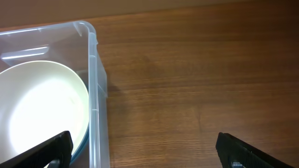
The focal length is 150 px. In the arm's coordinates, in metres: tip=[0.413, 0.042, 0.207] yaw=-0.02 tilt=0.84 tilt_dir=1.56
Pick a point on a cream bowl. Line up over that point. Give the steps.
Cream bowl: at (42, 107)
Spot straight below the gripper: (149, 146)
Error right in the picture ≈ -0.206 m
Error up in the picture ≈ 0.066 m
Picture right, in the arm's axes = (cos(yaw), sin(yaw)) = (cos(-0.02), sin(-0.02)) = (1.000, -0.020)
Picture up, in the arm's axes = (-sin(yaw), cos(yaw)) = (0.020, 1.000)
Move = error right × picture right + error up × picture up = -0.206 × (1.000, -0.020) + 0.066 × (0.020, 1.000) = (-0.205, 0.070) m
Goal = tip + move = (0.413, 0.042) + (-0.205, 0.070) = (0.208, 0.112) m
Distance to move = √((-0.205)² + 0.070²) = 0.217 m
Lined up already (within 0.02 m)? 0.217 ≥ 0.02, so no
